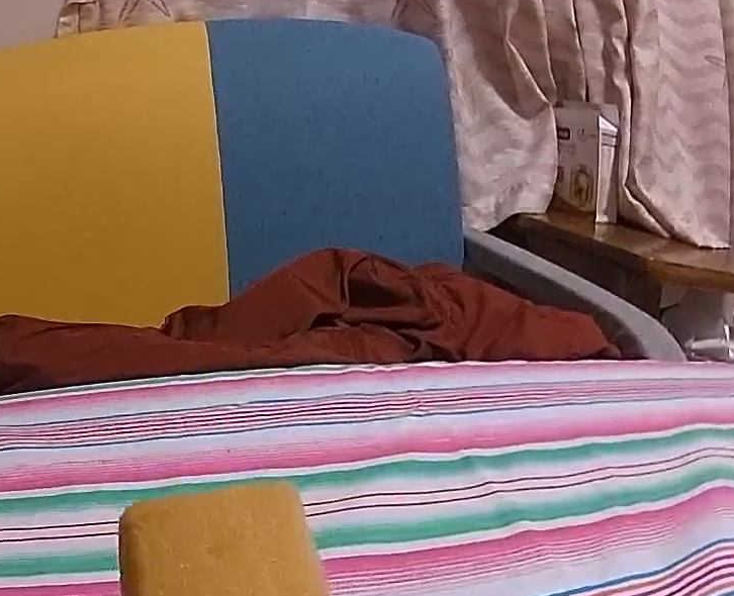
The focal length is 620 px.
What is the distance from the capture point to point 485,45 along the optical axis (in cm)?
113.0

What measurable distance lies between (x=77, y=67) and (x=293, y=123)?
0.335 m

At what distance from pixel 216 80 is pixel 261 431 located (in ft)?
2.348

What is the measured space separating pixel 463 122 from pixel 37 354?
973 millimetres

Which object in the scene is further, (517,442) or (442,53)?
(442,53)

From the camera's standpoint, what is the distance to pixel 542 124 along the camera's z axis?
1200 mm

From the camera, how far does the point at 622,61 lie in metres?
1.112

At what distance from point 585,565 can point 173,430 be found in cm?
21.5

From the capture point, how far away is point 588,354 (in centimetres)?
59.8

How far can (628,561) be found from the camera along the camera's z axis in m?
0.238

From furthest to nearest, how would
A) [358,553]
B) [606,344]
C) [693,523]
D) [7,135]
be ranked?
[7,135] > [606,344] > [693,523] > [358,553]

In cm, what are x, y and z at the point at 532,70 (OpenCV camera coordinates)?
(34.1, -46.5, 115.3)

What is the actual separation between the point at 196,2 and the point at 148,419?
3.165 feet

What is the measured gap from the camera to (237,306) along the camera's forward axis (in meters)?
0.541

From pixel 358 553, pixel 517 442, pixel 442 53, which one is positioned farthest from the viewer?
pixel 442 53

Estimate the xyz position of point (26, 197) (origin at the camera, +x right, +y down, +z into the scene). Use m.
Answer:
(-0.470, -0.171, 0.795)

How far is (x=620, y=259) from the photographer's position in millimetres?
926

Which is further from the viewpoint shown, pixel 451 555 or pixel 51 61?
pixel 51 61

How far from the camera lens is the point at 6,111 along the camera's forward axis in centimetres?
79.3

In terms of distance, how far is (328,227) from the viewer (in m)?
0.932

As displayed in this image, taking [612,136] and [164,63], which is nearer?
[164,63]

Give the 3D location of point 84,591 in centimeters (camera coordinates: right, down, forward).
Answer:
(-10.0, 10.3, 18.6)

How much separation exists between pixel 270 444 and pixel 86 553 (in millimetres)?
116
